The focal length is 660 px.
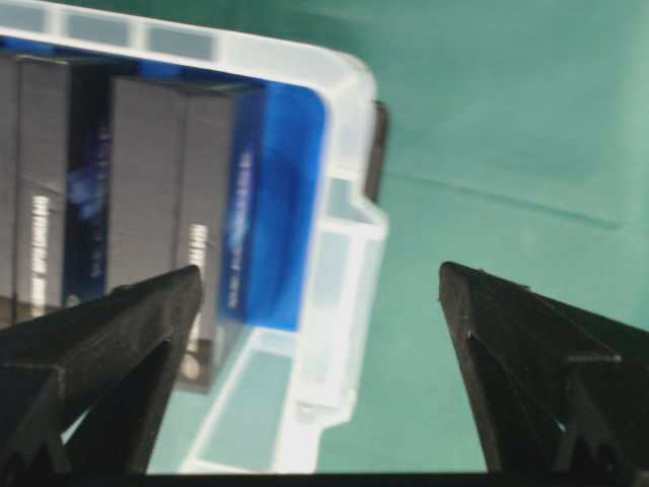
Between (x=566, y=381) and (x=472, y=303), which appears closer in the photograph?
(x=566, y=381)

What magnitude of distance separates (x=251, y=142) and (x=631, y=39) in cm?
21.4

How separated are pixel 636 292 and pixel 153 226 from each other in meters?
0.287

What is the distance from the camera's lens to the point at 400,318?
1.372ft

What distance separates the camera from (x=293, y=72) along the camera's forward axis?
0.740 feet

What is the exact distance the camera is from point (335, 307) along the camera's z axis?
0.242 meters

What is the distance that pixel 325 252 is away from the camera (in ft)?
0.774

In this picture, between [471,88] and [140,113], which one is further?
[471,88]

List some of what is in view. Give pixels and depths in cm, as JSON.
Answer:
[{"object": "end wall", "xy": [339, 253], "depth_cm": 23.6}]

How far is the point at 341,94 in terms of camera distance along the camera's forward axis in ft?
0.742

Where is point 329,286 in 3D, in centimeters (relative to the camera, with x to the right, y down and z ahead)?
(0.3, 1.2, 24.0)

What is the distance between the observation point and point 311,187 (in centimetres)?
36.7

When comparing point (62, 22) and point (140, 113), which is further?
point (140, 113)

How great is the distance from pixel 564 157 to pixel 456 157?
0.200 ft

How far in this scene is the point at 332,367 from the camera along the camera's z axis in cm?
25.0

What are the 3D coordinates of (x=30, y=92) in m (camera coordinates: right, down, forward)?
(-0.124, -0.069, 0.283)

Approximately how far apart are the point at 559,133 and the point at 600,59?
0.146 feet

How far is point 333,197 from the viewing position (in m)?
0.235
